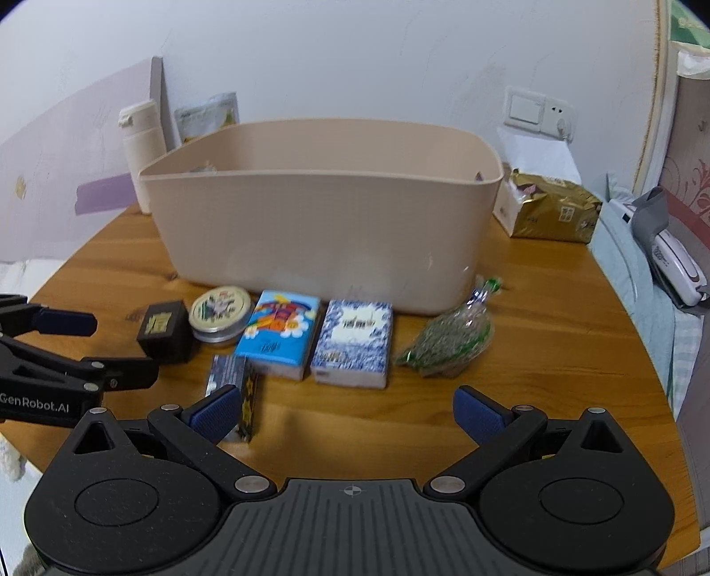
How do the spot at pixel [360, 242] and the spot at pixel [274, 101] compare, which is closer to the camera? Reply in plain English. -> I'd say the spot at pixel [360, 242].
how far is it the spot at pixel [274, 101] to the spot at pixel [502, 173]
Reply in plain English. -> Around 24.6 in, point to point.
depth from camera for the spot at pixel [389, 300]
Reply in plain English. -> It's roughly 9.6 in from the lens.
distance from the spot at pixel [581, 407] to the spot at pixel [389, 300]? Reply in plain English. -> 6.6 in
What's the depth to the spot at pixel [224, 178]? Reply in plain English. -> Somewhere near 7.5 in.
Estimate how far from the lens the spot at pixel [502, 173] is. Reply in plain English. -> 7.4 in, roughly.
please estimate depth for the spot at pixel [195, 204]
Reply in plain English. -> The depth is 8.4 in.
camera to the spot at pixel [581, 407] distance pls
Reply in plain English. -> Estimated at 7.5 in.
